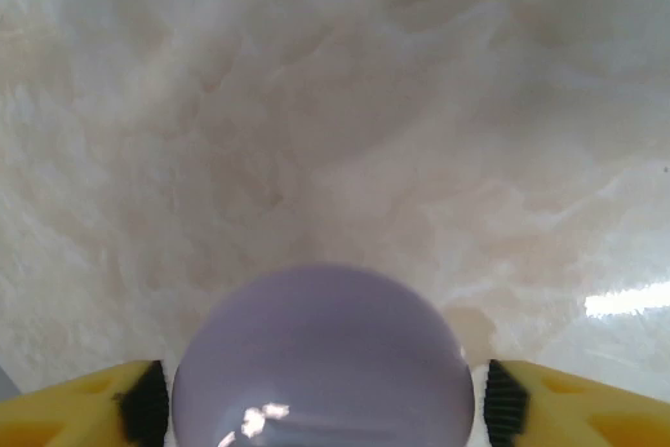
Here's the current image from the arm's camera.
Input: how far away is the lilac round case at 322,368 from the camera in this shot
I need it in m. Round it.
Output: 0.08m
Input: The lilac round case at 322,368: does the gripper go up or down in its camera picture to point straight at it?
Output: Up
